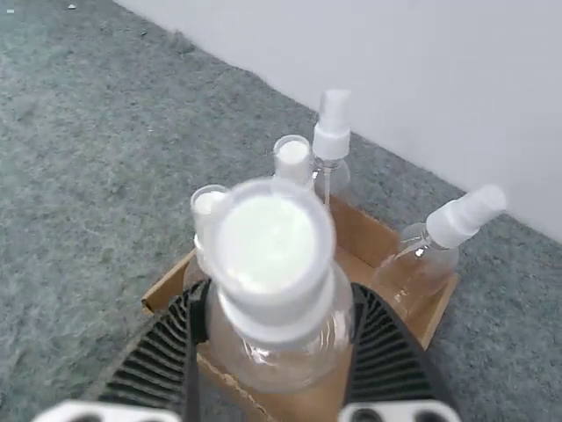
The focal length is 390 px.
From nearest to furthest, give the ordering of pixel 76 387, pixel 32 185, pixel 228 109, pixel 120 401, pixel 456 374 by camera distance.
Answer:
1. pixel 120 401
2. pixel 76 387
3. pixel 456 374
4. pixel 32 185
5. pixel 228 109

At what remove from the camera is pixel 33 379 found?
0.817 ft

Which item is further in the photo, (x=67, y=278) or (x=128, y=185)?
(x=128, y=185)

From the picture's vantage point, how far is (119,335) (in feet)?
0.897

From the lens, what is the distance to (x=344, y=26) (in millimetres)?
380

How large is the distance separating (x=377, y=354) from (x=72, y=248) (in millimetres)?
285

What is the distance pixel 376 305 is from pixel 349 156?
12.58 inches

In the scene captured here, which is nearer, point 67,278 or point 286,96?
point 67,278

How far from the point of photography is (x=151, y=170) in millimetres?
365

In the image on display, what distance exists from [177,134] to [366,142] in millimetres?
201

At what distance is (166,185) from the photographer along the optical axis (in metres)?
0.358

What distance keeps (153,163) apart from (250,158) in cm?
9.2

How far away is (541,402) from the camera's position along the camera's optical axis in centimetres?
28.8

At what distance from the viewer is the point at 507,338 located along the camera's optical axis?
0.316m

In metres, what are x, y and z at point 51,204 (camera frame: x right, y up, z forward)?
(-0.197, 0.006, 0.328)

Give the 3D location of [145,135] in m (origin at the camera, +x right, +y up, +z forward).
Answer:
(-0.142, 0.075, 0.390)

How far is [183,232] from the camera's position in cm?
33.1

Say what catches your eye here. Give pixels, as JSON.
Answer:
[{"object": "held bottle", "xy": [273, 344]}]
